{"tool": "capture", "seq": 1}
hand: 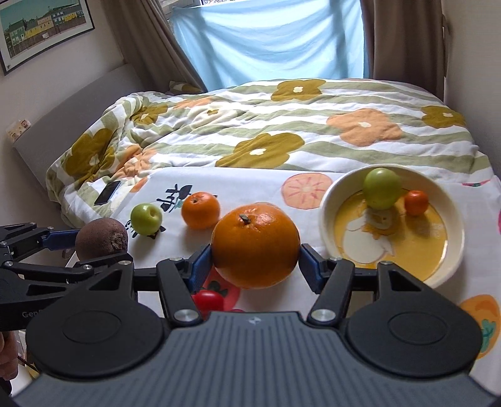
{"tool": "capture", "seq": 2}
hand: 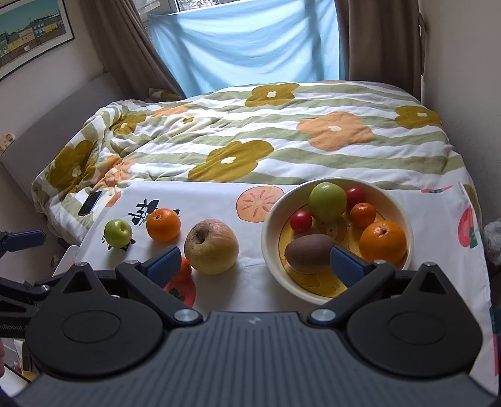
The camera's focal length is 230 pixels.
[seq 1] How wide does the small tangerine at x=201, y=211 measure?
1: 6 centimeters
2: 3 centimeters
1: 6 centimeters
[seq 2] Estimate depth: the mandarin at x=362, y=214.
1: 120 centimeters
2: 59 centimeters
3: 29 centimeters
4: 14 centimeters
3: 29 centimeters
